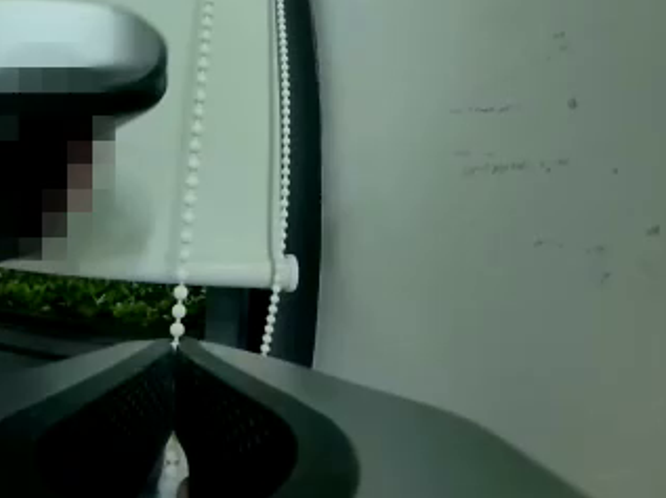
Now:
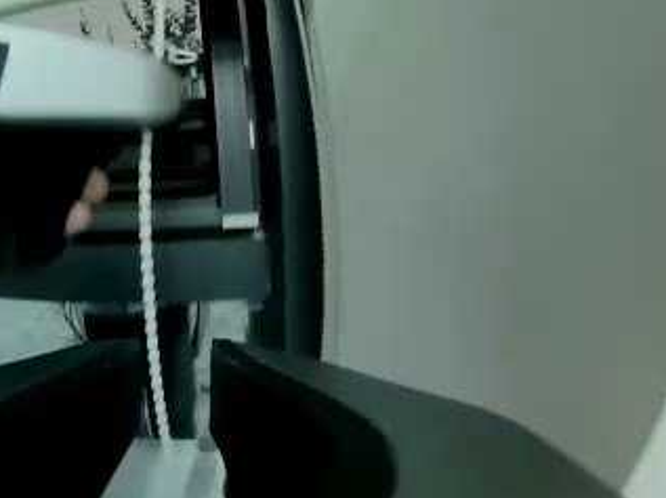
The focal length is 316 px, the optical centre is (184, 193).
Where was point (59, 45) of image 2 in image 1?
moved
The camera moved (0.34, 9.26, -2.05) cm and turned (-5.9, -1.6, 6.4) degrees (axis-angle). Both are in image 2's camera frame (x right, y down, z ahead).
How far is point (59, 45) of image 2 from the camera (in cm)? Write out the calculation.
In image 1: it moved, so can't triangulate
Estimated depth ~ 9.7 cm
